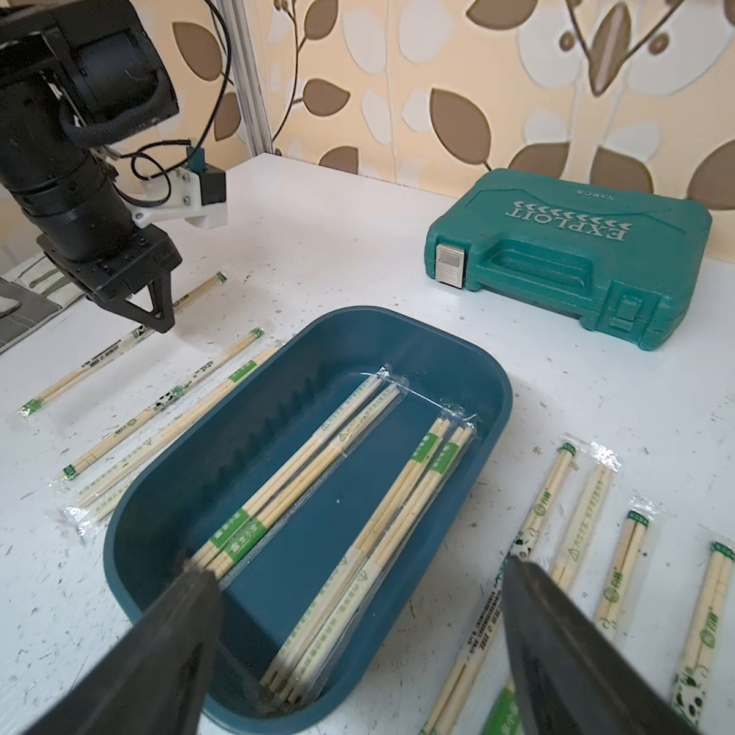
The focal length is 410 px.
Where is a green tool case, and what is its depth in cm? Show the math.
Location: (585, 251)
Opposite edges: (454, 204), (694, 283)
Size in the image = √((694 − 454)² + (283 − 204)²) = 253 px
True size ≈ 23.7 cm
Depth = focal length × true size / size in the image = 410 × 23.7 / 253 = 38.4 cm
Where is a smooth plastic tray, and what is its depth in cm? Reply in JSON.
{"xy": [206, 476], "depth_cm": 29.1}
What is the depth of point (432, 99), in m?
0.593
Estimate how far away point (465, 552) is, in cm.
26.7
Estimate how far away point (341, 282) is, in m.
0.491
